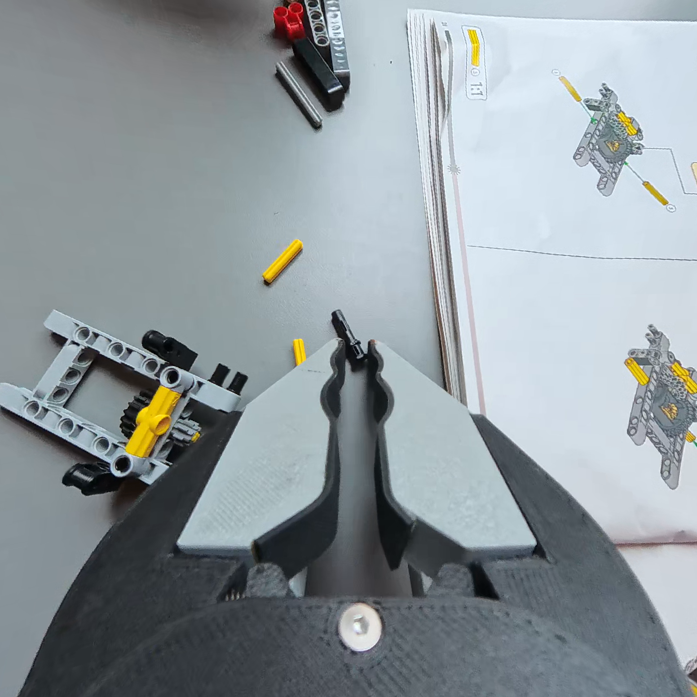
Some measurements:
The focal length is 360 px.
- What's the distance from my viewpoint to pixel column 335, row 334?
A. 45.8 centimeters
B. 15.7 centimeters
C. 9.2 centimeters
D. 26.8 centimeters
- B.
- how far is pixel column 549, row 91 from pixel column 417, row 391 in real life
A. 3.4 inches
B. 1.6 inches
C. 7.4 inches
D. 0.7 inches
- C.
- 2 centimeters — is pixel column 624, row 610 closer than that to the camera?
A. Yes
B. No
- B.
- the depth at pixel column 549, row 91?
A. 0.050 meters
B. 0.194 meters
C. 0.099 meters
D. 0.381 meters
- B.
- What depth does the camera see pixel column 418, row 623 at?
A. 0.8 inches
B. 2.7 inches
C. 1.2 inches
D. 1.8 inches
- D.
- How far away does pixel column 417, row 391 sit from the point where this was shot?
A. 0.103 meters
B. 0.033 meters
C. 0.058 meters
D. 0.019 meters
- A.
